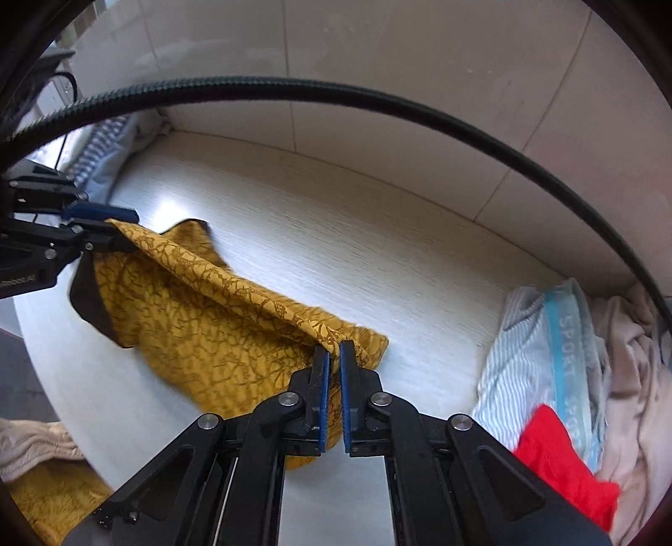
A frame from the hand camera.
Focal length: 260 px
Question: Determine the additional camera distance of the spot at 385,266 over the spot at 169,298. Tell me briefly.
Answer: About 4.5 cm.

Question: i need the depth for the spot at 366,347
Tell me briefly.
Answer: The depth is 15.2 cm.

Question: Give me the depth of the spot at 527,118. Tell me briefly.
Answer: The spot at 527,118 sits about 11.0 cm away.

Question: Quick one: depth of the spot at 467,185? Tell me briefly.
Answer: About 19.0 cm from the camera.

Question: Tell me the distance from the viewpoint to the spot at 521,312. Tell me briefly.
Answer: Roughly 17.0 cm.

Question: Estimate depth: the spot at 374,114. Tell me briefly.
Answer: Estimated at 17.5 cm.

